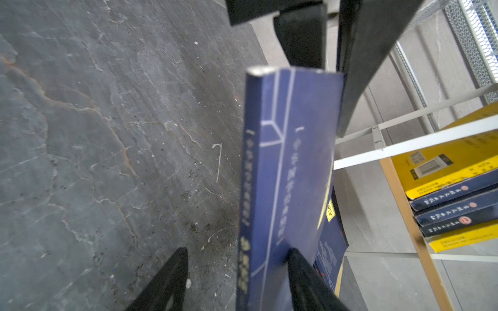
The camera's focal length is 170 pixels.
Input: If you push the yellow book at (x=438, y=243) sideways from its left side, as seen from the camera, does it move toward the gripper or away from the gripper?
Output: away from the gripper
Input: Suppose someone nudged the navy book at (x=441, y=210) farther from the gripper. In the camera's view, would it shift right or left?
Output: right
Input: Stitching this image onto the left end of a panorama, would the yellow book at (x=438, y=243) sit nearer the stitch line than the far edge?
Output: yes
